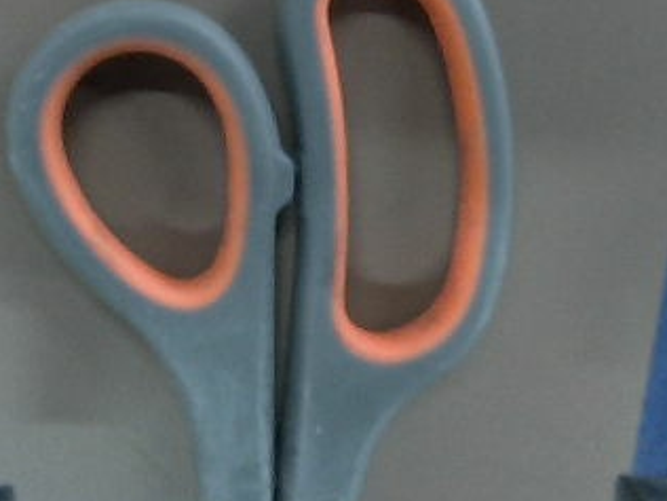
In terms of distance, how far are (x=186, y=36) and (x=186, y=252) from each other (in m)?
0.036

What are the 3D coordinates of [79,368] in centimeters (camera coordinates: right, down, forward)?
(-4.3, 2.0, 16.5)

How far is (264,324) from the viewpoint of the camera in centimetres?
16.4

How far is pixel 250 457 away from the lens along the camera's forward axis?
0.170m

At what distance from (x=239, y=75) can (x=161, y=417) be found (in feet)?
0.197

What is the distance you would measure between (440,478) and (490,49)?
76 millimetres

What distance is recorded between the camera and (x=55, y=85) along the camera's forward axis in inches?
5.94

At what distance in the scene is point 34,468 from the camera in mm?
167

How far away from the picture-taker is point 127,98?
0.511 ft

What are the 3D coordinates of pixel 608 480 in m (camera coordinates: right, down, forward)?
(0.049, 0.041, 0.188)

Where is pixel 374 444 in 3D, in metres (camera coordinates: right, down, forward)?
(0.007, 0.033, 0.176)

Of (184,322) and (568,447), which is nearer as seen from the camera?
(184,322)

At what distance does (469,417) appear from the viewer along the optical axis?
180 millimetres

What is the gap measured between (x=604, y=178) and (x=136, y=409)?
0.090m

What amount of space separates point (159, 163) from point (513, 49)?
0.063 meters

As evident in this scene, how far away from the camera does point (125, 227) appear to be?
16.1 centimetres

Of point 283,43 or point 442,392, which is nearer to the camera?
point 283,43

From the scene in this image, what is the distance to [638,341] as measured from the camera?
183mm

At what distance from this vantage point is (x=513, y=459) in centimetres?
18.4

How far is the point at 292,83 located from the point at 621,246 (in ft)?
0.216
